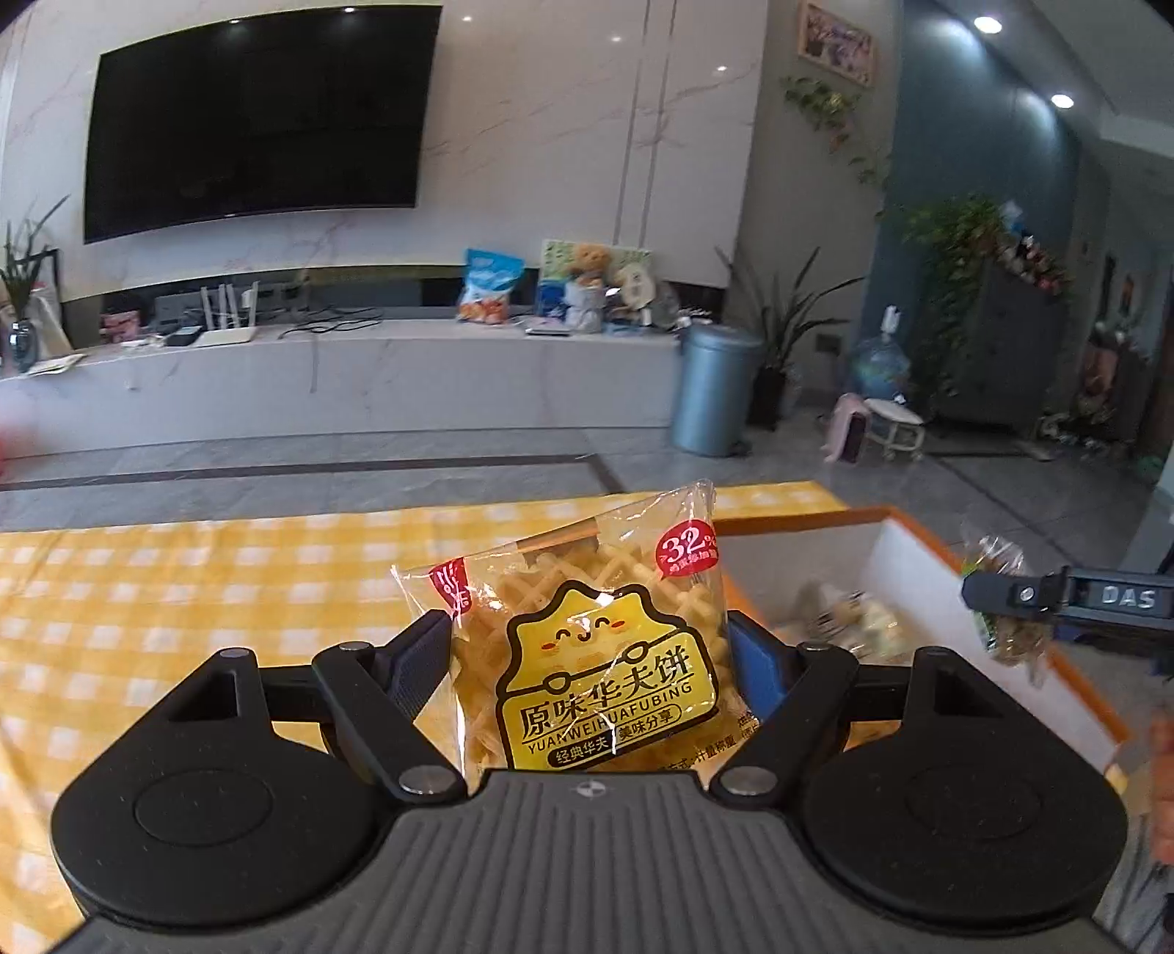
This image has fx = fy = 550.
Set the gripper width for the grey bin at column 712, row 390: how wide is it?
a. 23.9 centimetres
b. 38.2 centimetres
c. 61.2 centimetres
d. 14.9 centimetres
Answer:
a. 23.9 centimetres
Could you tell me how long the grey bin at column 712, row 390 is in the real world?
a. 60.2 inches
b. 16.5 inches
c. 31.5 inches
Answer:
b. 16.5 inches
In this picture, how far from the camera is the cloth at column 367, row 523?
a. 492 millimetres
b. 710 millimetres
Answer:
a. 492 millimetres
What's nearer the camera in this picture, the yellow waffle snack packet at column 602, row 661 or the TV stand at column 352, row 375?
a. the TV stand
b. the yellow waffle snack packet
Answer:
b. the yellow waffle snack packet
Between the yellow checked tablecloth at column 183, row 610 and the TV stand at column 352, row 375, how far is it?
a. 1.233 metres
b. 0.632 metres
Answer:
a. 1.233 metres
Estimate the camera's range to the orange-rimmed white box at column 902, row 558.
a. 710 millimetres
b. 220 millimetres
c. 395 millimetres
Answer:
c. 395 millimetres
